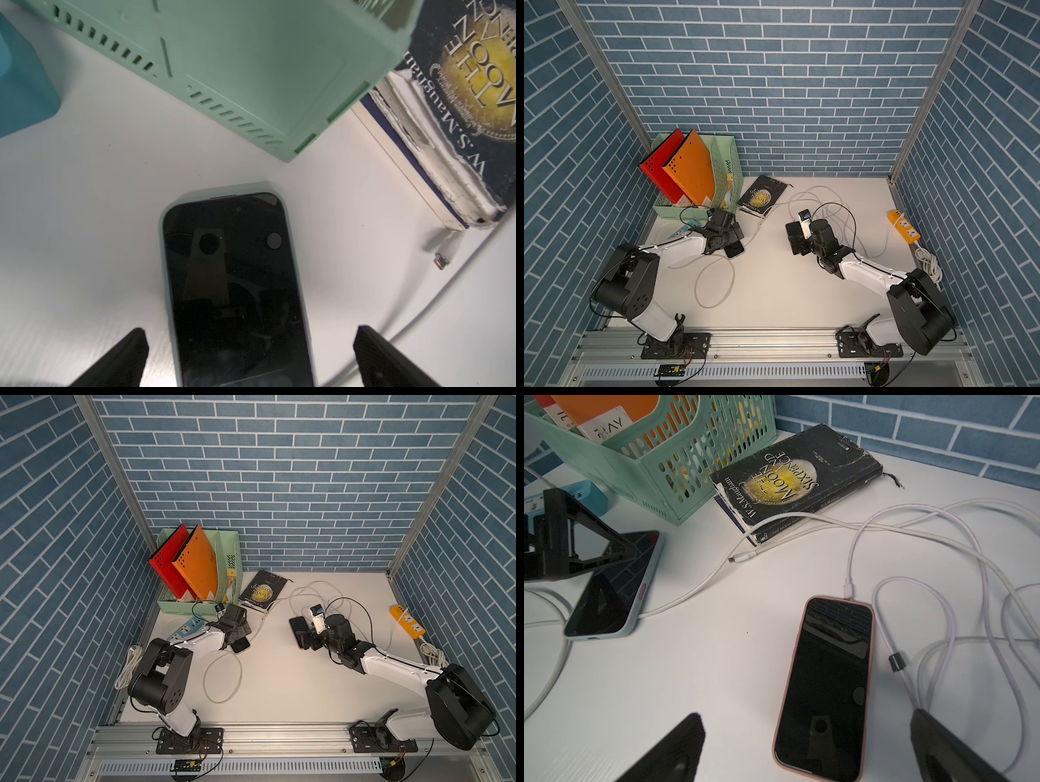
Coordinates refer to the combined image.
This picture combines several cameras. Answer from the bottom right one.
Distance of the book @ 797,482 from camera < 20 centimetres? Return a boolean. false
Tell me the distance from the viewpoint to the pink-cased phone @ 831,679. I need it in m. ~0.197 metres
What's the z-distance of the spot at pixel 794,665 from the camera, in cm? ~21.0 centimetres
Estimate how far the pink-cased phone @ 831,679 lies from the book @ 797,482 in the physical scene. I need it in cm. ~25.6 centimetres
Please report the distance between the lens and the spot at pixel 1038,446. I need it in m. ~0.271 metres
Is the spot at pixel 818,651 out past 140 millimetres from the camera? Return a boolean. true
